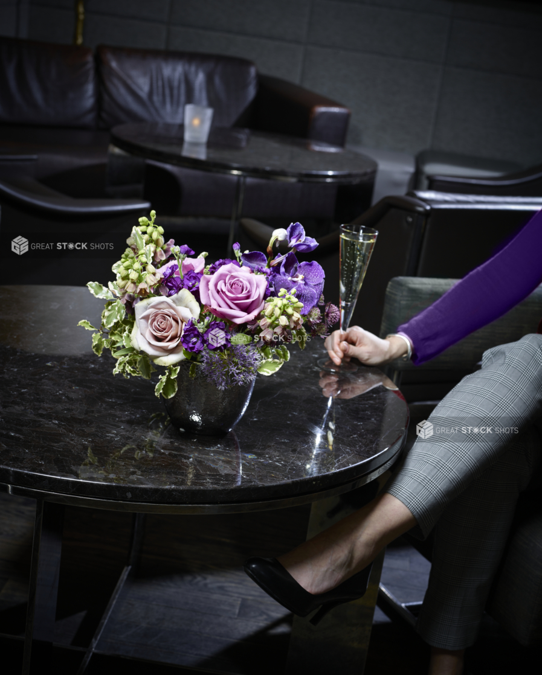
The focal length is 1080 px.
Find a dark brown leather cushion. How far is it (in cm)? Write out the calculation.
Location: (171, 86)
Edges: (101, 84), (256, 87)
Size in pixels = √((256 - 101)² + (87 - 84)²) = 155 px
True size ≈ 65.1 cm
Distance from the camera = focal length × true size / size in pixels = 1080 × 65.1 / 155 = 453.6 cm
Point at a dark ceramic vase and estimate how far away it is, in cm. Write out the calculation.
Location: (206, 404)
Edges: (164, 400), (246, 408)
Size in pixels = √((246 - 164)² + (408 - 400)²) = 82 px
True size ≈ 10.8 cm
Distance from the camera = focal length × true size / size in pixels = 1080 × 10.8 / 82 = 142.2 cm
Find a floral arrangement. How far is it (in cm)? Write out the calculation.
Location: (208, 308)
Edges: (78, 324), (334, 306)
Size in pixels = √((334 - 78)² + (324 - 306)²) = 257 px
True size ≈ 32.1 cm
Distance from the camera = focal length × true size / size in pixels = 1080 × 32.1 / 257 = 134.9 cm
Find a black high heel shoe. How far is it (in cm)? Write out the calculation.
Location: (297, 593)
Edges: (246, 572), (364, 594)
Size in pixels = √((364 - 246)² + (594 - 572)²) = 120 px
True size ≈ 16.9 cm
Distance from the camera = focal length × true size / size in pixels = 1080 × 16.9 / 120 = 152.1 cm
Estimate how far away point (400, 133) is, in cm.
543.4
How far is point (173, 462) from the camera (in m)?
1.365
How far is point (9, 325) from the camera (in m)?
1.678
